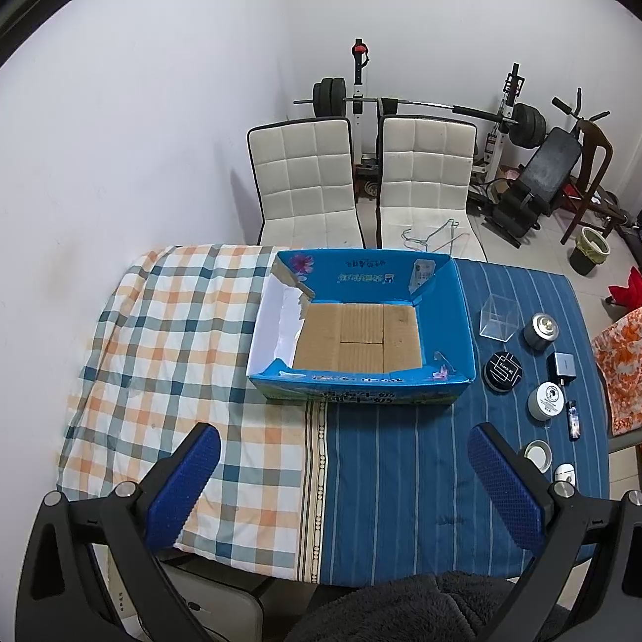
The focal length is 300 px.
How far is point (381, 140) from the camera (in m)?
0.98
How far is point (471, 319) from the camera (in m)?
0.59
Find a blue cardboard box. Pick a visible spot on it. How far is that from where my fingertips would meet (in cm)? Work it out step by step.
Where the fingertips would meet: at (341, 415), depth ≈ 13.1 cm
Blue cardboard box: at (355, 326), depth ≈ 58.9 cm
Forward = object depth − fingertip depth = 58.9 − 13.1 = 45.8 cm
Right of the fingertips ≈ 2.6 cm
Down from the fingertips ≈ -5.4 cm
Total distance = √(forward² + right² + down²) = √(45.8² + 2.6² + (-5.4)²) = 46.2 cm
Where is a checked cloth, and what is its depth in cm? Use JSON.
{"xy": [166, 366], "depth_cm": 56.3}
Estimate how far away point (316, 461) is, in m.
0.47
